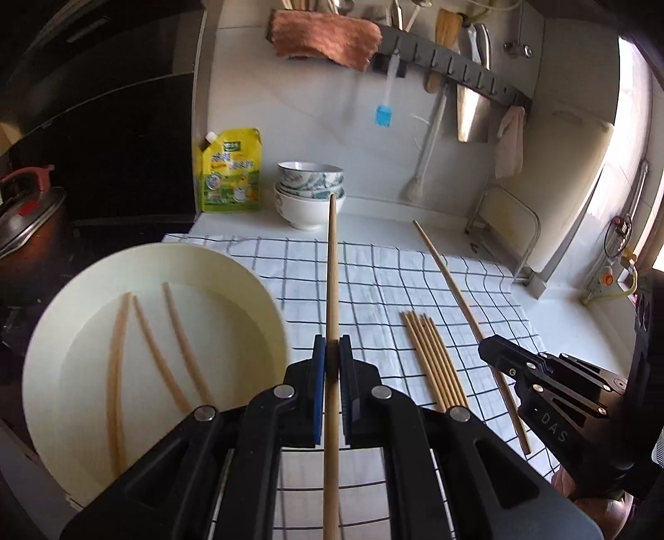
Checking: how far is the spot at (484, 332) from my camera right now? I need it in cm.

About 34.5 centimetres from the camera.

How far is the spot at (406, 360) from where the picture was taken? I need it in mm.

The depth is 290 millimetres.

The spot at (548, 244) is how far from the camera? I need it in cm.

That's 37.3 centimetres.

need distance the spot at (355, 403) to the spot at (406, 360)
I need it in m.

0.240 metres

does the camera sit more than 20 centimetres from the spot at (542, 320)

Yes.

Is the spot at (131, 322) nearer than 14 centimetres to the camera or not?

No.

